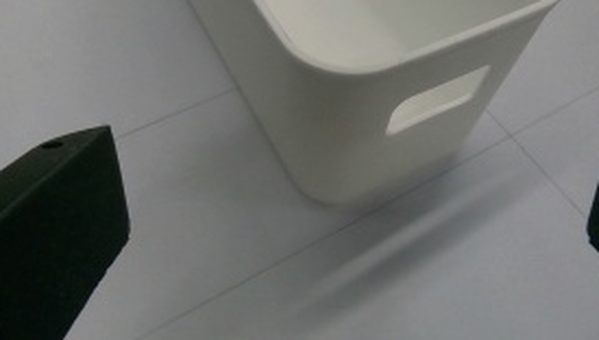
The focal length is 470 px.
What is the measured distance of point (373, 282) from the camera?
0.191 m

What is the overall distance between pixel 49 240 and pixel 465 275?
16.5 cm

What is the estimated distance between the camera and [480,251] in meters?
0.197

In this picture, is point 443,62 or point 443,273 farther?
point 443,273

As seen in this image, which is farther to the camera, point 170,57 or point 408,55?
point 170,57

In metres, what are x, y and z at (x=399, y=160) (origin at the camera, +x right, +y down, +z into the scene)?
(0.041, -0.004, 0.188)

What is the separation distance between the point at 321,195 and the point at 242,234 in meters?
0.038

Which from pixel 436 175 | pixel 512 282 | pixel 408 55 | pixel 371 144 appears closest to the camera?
pixel 408 55

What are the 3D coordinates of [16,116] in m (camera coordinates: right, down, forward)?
(-0.136, -0.026, 0.237)

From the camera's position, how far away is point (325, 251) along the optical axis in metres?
0.198

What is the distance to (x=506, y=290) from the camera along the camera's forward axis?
18.8 centimetres

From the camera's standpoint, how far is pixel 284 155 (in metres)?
0.204

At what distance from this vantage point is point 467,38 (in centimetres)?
13.1

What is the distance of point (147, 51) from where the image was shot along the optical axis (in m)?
0.258

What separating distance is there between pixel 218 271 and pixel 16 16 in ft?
0.632

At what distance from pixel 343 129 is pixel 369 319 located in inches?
3.20

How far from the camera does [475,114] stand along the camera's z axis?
0.190 m

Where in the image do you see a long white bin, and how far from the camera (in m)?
(377, 20), 0.261 m
